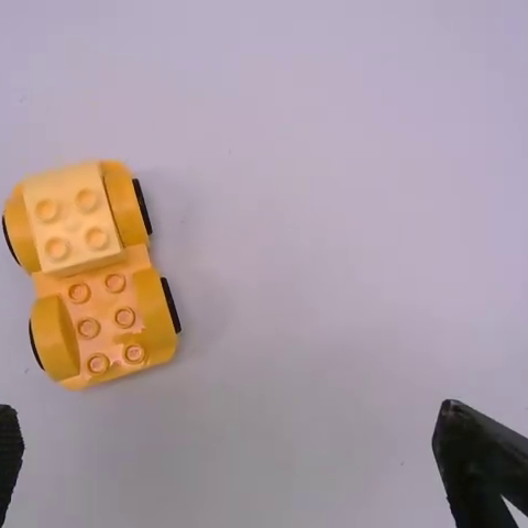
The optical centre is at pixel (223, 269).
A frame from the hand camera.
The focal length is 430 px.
Tell me where the black wheel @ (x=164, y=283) is, measured from the fingertips: x, y, z in cm, camera axes x right, y down, z forward.
=> (-2.6, -2.9, 9.2)
